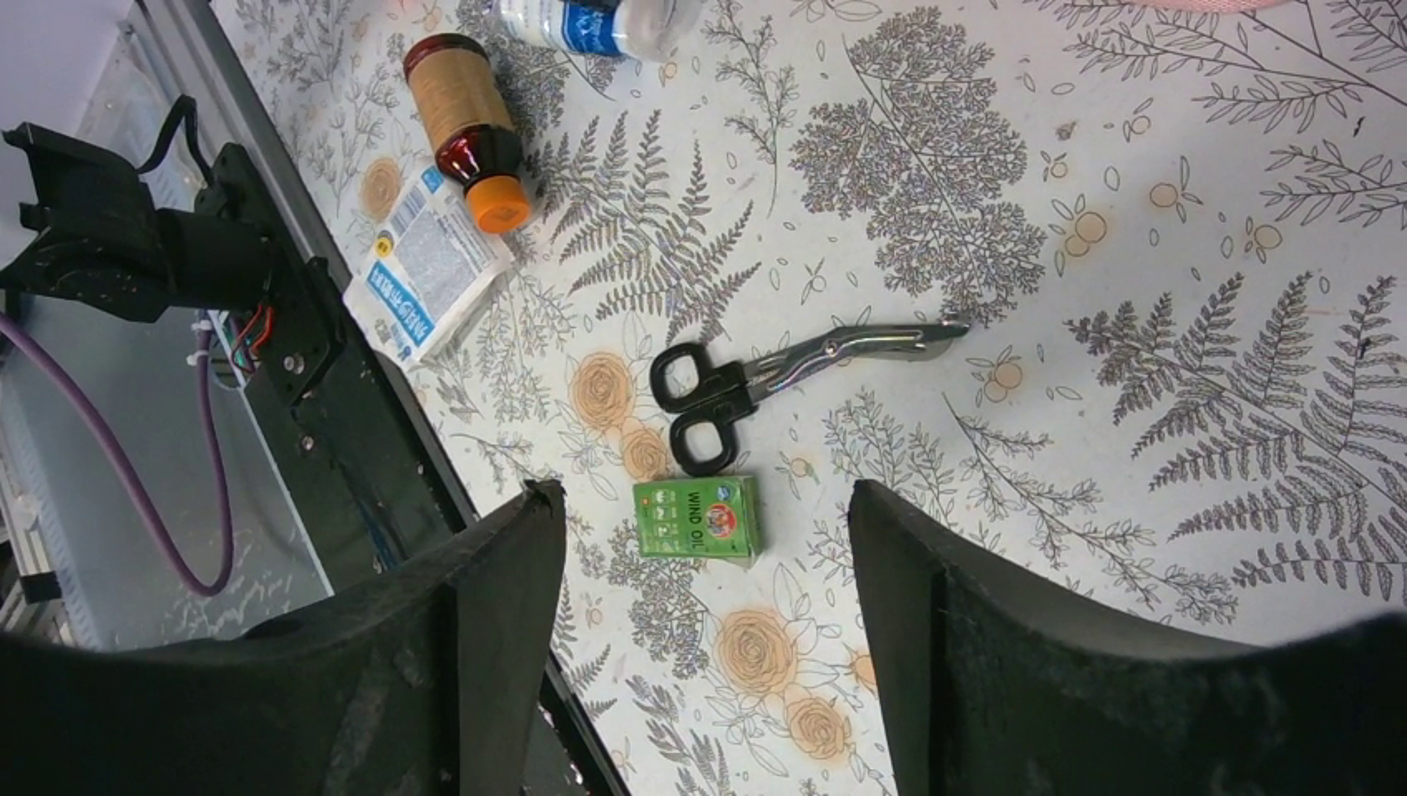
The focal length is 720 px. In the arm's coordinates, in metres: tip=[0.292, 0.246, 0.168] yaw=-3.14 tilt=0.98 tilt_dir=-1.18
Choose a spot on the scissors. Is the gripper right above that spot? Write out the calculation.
Scissors: at (735, 385)
Where the gripper would land: (909, 452)
Error right in the picture: about -0.077 m
Error up in the picture: about 0.028 m
Picture right, in the arm's axes = (cos(yaw), sin(yaw)) = (cos(-3.14), sin(-3.14)) = (-1.000, -0.002)
Picture up, in the arm's axes = (-sin(yaw), cos(yaw)) = (0.002, -1.000)
Move = error right * picture right + error up * picture up = -0.077 * (-1.000, -0.002) + 0.028 * (0.002, -1.000) = (0.077, -0.028) m
Goal = tip + move = (0.292, 0.246) + (0.077, -0.028) = (0.369, 0.218) m
Length of the move = sqrt(0.077^2 + (-0.028)^2) = 0.082 m
Lined up (within 0.02 m)? 0.082 >= 0.02, so no
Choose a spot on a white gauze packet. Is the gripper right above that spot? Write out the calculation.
White gauze packet: at (432, 264)
Where the gripper would land: (909, 452)
Error right in the picture: about -0.259 m
Error up in the picture: about 0.099 m
Picture right, in the arm's axes = (cos(yaw), sin(yaw)) = (cos(-3.14), sin(-3.14)) = (-1.000, -0.002)
Picture up, in the arm's axes = (-sin(yaw), cos(yaw)) = (0.002, -1.000)
Move = error right * picture right + error up * picture up = -0.259 * (-1.000, -0.002) + 0.099 * (0.002, -1.000) = (0.259, -0.098) m
Goal = tip + move = (0.292, 0.246) + (0.259, -0.098) = (0.551, 0.148) m
Length of the move = sqrt(0.259^2 + (-0.098)^2) = 0.277 m
Lined up (within 0.02 m)? 0.277 >= 0.02, so no
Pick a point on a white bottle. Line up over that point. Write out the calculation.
White bottle: at (637, 32)
Where the gripper would land: (909, 452)
Error right in the picture: about -0.118 m
Error up in the picture: about 0.192 m
Picture right, in the arm's axes = (cos(yaw), sin(yaw)) = (cos(-3.14), sin(-3.14)) = (-1.000, -0.002)
Picture up, in the arm's axes = (-sin(yaw), cos(yaw)) = (0.002, -1.000)
Move = error right * picture right + error up * picture up = -0.118 * (-1.000, -0.002) + 0.192 * (0.002, -1.000) = (0.118, -0.192) m
Goal = tip + move = (0.292, 0.246) + (0.118, -0.192) = (0.410, 0.054) m
Length of the move = sqrt(0.118^2 + (-0.192)^2) = 0.225 m
Lined up before moving (within 0.02 m)? 0.225 >= 0.02, so no
